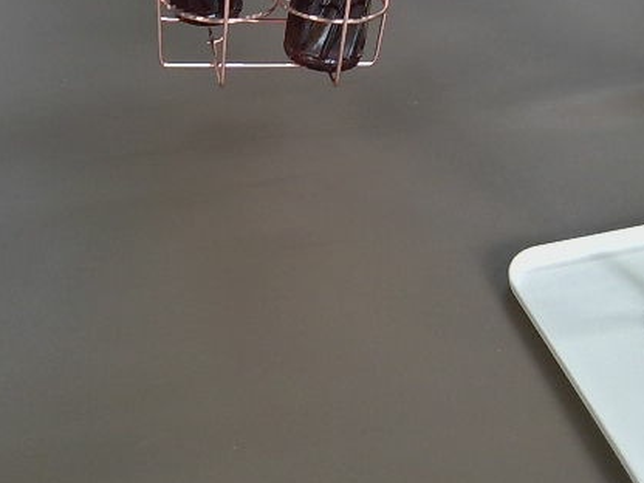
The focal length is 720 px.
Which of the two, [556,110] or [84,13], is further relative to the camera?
[84,13]

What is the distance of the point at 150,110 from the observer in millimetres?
737

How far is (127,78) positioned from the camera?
0.79 m

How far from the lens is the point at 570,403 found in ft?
1.50

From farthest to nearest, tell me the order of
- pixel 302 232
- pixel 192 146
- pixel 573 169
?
1. pixel 192 146
2. pixel 573 169
3. pixel 302 232

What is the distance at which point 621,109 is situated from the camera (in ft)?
2.31

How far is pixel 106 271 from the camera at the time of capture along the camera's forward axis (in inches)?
21.98

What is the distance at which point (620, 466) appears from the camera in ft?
1.40

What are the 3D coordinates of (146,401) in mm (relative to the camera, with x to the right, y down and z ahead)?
(-114, 103, 466)

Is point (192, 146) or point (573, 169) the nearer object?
point (573, 169)

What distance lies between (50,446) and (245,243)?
210 mm

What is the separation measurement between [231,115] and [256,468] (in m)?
0.40

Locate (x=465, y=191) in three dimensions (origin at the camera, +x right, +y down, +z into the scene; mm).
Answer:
(122, -43, 617)

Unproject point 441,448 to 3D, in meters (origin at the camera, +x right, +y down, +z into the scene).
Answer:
(0.070, 0.121, 0.436)

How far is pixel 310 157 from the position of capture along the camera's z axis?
664 mm

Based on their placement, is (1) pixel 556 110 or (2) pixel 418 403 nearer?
(2) pixel 418 403

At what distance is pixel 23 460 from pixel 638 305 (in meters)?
0.42

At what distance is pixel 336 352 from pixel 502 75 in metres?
0.41

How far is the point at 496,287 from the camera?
1.747 ft

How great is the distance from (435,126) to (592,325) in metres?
0.27

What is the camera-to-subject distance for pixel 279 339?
501mm

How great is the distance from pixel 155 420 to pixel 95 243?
0.19 m

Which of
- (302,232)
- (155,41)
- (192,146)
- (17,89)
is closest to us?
(302,232)
